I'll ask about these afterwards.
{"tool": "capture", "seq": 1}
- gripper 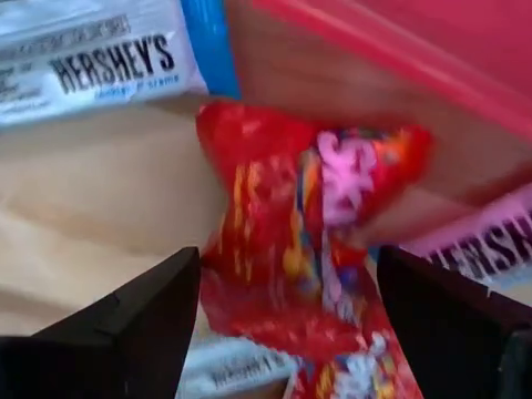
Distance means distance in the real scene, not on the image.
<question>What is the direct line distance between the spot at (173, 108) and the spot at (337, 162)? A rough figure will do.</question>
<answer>about 5 cm</answer>
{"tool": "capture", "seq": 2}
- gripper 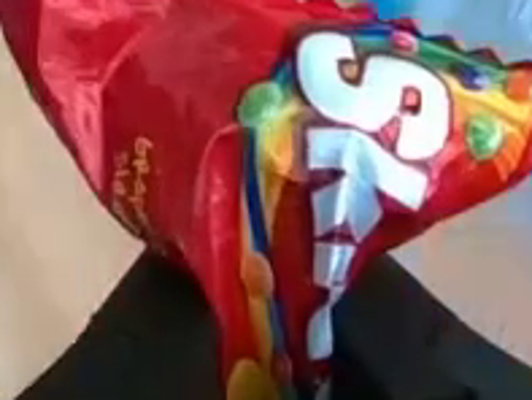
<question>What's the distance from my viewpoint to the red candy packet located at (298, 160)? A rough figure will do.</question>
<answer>about 8 cm</answer>
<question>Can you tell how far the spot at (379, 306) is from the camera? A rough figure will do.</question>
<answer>about 8 cm</answer>
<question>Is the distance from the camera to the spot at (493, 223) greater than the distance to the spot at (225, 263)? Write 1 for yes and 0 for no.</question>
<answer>1</answer>
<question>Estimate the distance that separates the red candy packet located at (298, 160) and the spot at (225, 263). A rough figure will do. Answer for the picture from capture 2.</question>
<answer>about 1 cm</answer>
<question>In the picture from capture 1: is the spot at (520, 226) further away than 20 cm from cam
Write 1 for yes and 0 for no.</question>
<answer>0</answer>
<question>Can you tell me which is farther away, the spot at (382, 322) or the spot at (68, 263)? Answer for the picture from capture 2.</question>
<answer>the spot at (68, 263)</answer>
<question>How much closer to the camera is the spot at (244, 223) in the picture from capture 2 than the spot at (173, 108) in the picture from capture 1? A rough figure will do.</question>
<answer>2 cm</answer>
